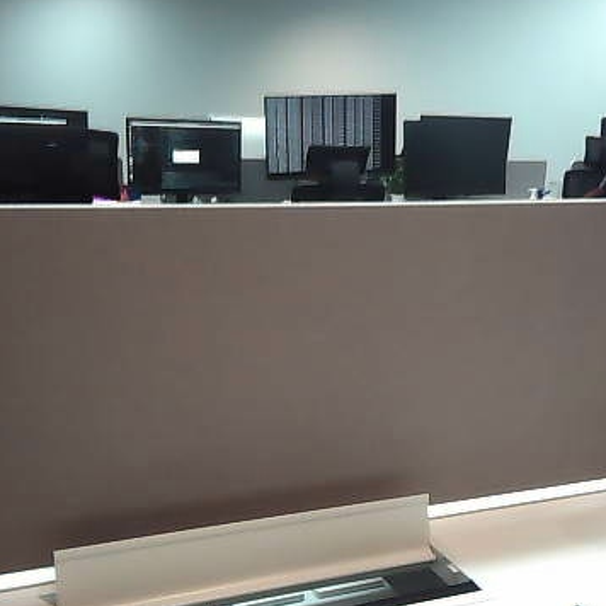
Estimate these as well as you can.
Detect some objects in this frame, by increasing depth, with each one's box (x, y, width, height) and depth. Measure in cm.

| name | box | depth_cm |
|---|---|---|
| black office chair | [291, 145, 94, 58] | 357.4 |
| black computer monitor | [126, 117, 116, 84] | 408.5 |
| black computer monitor | [264, 94, 133, 85] | 423.3 |
| black computer monitor | [403, 116, 108, 83] | 465.5 |

